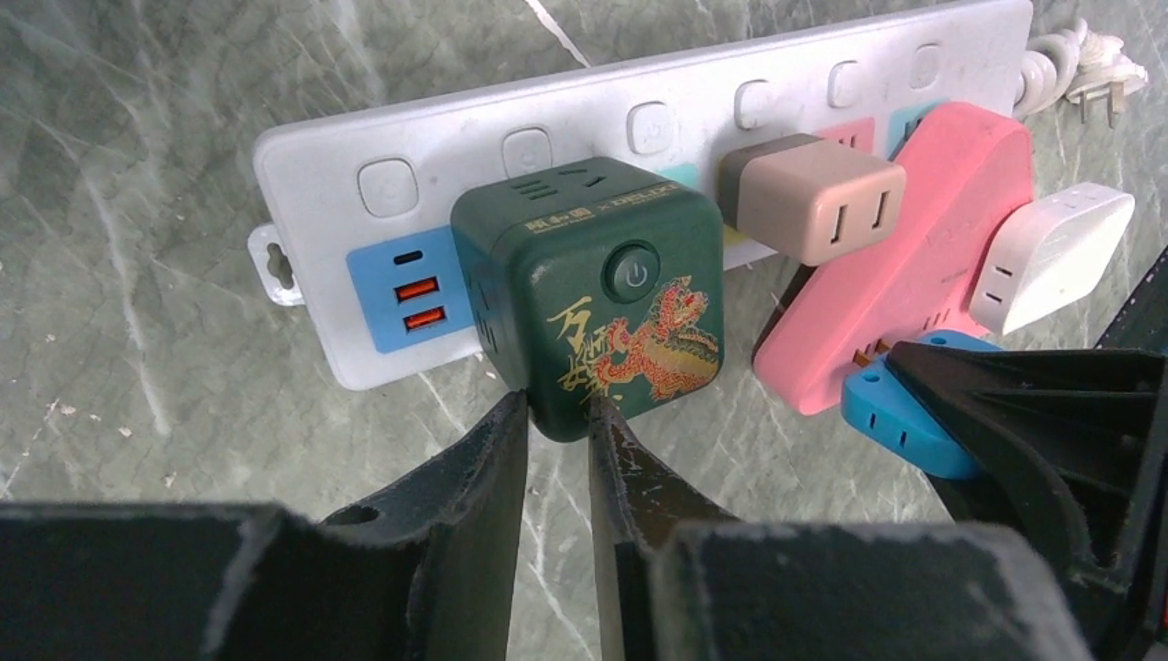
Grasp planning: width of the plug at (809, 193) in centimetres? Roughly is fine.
6 cm
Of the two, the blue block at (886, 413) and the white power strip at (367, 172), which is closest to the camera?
the white power strip
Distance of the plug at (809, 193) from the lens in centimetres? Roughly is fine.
17 cm
